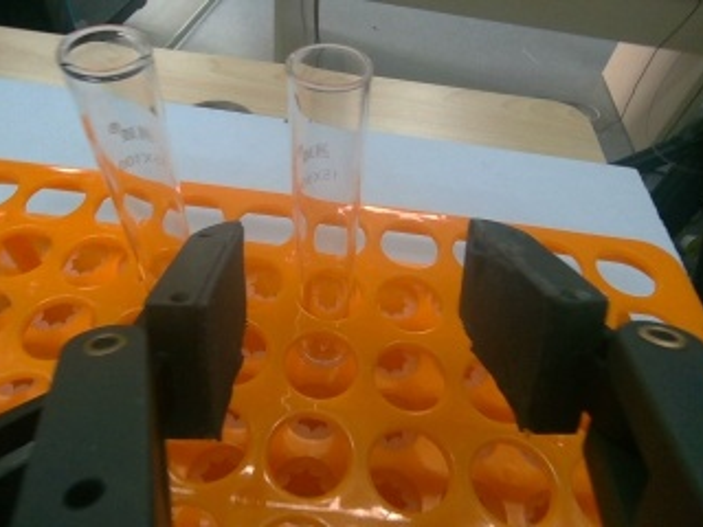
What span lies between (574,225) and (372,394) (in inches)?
6.52

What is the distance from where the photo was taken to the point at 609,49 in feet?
6.851

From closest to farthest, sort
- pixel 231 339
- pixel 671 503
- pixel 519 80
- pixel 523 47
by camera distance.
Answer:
pixel 671 503
pixel 231 339
pixel 519 80
pixel 523 47

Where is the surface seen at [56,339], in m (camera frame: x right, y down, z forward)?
(-0.075, 0.019, 0.116)

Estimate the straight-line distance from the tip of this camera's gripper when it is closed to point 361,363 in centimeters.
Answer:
2.0

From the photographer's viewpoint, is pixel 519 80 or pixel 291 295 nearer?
pixel 291 295

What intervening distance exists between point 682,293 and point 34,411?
6.63 inches

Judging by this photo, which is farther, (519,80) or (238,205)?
(519,80)

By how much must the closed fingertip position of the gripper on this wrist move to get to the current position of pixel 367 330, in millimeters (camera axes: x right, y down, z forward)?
(3, 11, 14)

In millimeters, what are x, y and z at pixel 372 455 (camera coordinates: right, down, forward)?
(4, 43, 106)

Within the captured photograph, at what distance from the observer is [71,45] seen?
7.6cm

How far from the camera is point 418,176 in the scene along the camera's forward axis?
250 mm

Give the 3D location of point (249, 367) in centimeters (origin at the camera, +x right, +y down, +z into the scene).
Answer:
(-2.6, 2.7, 12.1)

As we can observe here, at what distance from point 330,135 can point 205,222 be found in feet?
0.248

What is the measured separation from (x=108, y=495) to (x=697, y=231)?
1482mm

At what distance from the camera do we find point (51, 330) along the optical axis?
4.61 inches

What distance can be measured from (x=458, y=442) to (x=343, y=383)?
0.030m

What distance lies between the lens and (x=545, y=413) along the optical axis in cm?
7.9

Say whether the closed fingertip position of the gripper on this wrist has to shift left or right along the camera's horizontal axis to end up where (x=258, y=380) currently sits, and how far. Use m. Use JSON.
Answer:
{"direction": "left", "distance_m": 0.024}

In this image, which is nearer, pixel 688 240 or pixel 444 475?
pixel 444 475

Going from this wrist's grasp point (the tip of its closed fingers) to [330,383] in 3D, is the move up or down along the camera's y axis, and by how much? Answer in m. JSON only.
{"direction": "down", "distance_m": 0.023}

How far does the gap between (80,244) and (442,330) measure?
0.107 metres

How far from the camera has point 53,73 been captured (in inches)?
12.38

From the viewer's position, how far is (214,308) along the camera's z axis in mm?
74

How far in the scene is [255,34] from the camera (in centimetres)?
183.8

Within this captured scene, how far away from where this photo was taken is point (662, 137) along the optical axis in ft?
4.667

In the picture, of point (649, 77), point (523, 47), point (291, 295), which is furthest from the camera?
point (523, 47)
